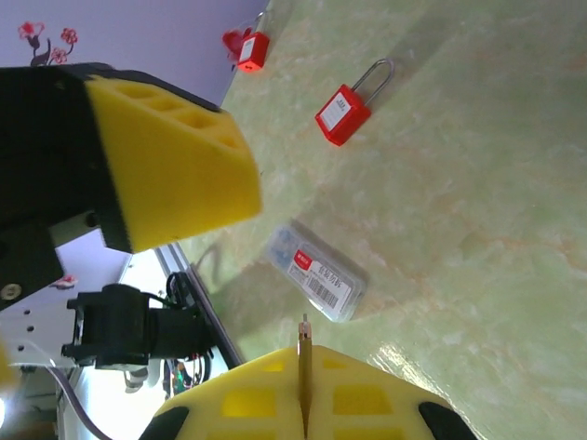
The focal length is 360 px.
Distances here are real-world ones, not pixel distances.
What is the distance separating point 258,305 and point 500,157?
276 millimetres

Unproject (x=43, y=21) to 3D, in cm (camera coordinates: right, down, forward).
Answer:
(-34.3, -27.1, 49.6)

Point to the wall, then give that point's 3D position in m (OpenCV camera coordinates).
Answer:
(154,25), at (-0.216, -0.303, 0.563)

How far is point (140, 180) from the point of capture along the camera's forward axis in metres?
0.111

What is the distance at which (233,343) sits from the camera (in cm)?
42.0

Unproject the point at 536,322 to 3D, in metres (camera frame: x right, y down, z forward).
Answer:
(0.145, 0.061, 0.213)

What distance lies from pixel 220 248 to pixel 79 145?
1.219 feet

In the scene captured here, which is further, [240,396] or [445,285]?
[445,285]

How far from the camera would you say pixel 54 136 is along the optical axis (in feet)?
0.385

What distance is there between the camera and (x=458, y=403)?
234 millimetres

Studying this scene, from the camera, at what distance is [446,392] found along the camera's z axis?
24.1 cm

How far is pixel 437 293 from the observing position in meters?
0.260

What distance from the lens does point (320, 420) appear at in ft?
0.193

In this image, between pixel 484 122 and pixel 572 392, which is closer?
pixel 572 392

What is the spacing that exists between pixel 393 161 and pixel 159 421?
0.288m

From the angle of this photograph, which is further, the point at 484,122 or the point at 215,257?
the point at 215,257

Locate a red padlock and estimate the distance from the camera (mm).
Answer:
(343, 114), 341 mm

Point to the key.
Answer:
(302, 334)

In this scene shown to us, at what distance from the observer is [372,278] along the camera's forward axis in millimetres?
302

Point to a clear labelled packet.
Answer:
(316, 272)

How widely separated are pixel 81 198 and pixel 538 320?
0.247 m
